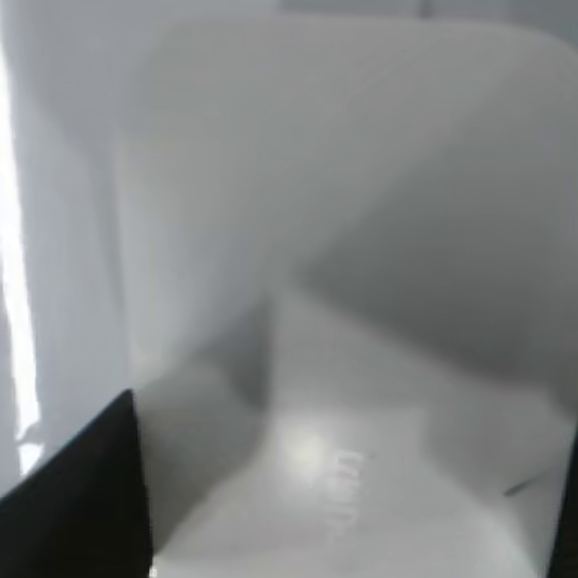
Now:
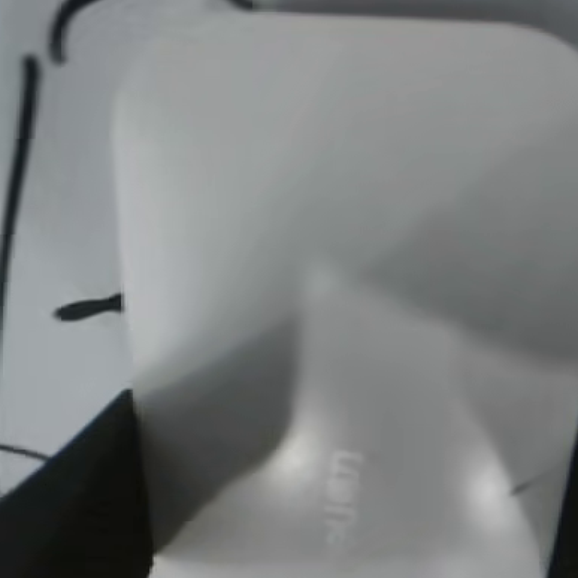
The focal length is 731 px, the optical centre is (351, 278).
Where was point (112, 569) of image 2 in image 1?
on the gripper
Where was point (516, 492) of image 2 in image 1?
moved
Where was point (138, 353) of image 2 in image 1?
moved
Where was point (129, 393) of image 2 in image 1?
on the gripper
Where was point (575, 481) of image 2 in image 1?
on the gripper
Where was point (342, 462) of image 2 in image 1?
moved
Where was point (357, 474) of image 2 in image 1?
moved
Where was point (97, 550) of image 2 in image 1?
on the gripper
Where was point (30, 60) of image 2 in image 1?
out of view
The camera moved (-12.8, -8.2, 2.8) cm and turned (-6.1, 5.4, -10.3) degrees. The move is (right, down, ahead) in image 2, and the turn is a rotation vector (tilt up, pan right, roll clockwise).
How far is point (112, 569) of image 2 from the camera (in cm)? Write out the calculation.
Same point in image 1: it moves with the camera, so can't triangulate
Estimated depth: about 9.1 cm
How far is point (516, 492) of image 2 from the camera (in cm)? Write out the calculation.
Same point in image 1: it moved, so can't triangulate
Estimated depth: about 10.0 cm
